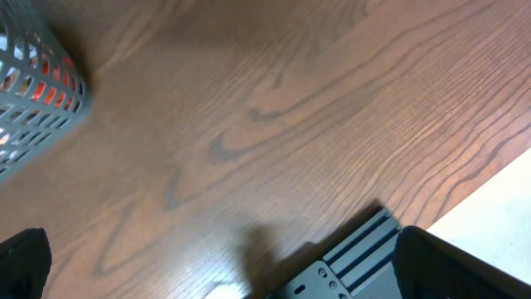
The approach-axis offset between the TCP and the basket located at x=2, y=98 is 21cm.
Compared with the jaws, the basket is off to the left.
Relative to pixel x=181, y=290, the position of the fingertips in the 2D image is higher.
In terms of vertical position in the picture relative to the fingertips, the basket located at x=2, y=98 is further up.
